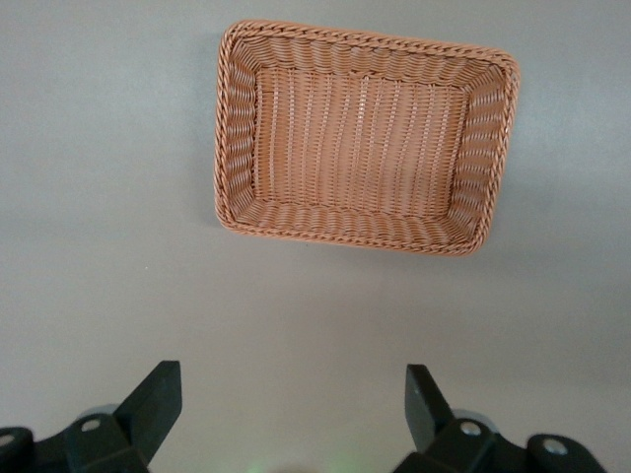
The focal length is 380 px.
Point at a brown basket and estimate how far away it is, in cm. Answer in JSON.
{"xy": [360, 138], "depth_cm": 50.8}
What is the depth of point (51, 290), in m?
0.572
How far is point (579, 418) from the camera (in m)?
0.633
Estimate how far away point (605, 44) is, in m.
0.483
